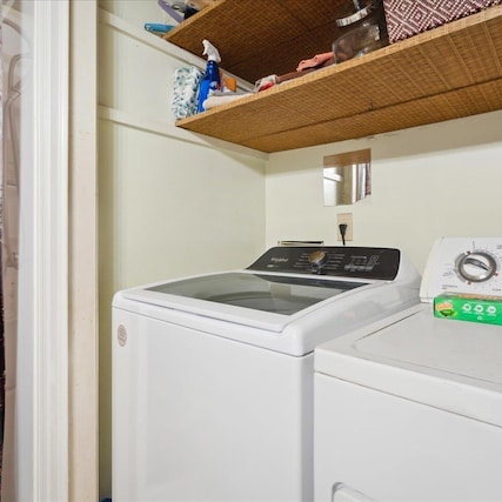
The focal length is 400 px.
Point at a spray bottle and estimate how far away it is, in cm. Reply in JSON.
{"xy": [209, 74], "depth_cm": 137.1}
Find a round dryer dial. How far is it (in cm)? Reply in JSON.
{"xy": [476, 266], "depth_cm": 100.0}
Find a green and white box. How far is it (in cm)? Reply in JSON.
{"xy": [484, 309], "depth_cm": 85.5}
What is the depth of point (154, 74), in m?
1.331
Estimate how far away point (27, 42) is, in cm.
105.2
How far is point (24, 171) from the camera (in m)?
1.057
